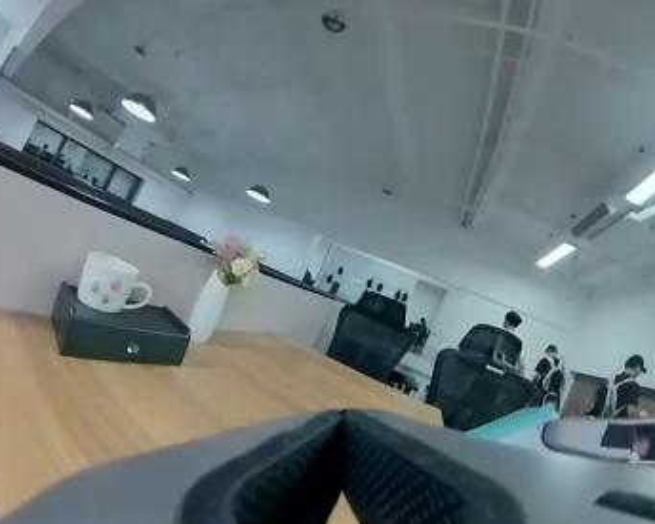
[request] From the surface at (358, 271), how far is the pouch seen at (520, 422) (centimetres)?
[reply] My estimate is 491.9 cm.
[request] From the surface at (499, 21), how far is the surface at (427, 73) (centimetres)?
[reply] My estimate is 102.9 cm.
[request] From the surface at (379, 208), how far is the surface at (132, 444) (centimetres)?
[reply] My estimate is 527.6 cm.
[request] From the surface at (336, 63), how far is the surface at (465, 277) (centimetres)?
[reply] My estimate is 390.4 cm.
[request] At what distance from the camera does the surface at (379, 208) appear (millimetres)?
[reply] Maybe 5258 mm.
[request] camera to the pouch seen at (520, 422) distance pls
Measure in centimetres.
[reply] About 19.3 cm from the camera.
